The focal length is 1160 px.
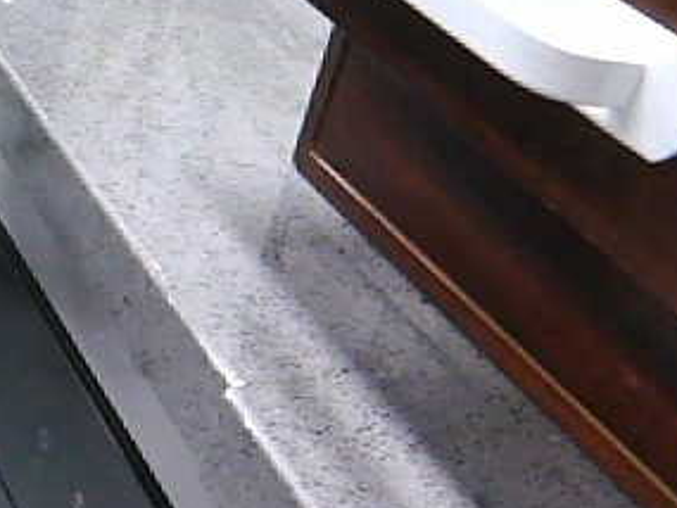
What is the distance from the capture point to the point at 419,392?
434 millimetres

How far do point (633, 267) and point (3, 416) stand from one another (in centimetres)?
39.9

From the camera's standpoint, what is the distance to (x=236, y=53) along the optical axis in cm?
70.3

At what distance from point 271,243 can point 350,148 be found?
0.231ft

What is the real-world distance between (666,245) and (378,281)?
22.5 cm

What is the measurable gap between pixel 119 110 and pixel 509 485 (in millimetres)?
286

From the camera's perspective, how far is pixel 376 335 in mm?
462

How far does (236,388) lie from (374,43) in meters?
0.126

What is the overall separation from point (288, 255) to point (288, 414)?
4.51 inches

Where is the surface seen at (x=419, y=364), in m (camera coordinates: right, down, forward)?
(0.031, 0.043, 0.453)

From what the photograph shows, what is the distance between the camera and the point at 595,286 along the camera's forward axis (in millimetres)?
419

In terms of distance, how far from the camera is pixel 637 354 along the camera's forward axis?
1.321ft

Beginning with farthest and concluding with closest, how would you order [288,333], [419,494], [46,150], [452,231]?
[46,150] → [452,231] → [288,333] → [419,494]

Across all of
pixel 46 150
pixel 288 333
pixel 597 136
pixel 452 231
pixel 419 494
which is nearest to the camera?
pixel 597 136

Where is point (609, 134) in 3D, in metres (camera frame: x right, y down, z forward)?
(0.069, -0.031, 0.292)

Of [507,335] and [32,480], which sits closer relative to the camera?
[507,335]

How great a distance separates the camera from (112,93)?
595mm

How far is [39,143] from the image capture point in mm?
548

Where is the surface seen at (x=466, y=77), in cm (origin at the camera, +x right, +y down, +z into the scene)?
(3.8, -5.3, 34.8)

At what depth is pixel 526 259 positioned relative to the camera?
45.1cm

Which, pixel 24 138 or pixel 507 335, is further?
pixel 24 138

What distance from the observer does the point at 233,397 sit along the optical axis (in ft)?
1.326

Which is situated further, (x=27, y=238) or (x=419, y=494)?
(x=27, y=238)
